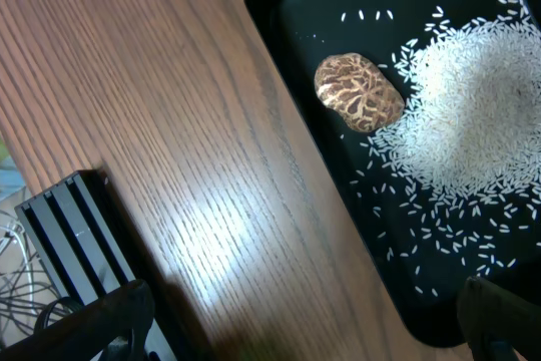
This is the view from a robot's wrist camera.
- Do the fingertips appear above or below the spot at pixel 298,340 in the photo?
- Above.
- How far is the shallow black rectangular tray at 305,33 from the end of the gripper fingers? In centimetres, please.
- 20.0 cm.
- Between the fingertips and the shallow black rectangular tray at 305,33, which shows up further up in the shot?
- The shallow black rectangular tray at 305,33.
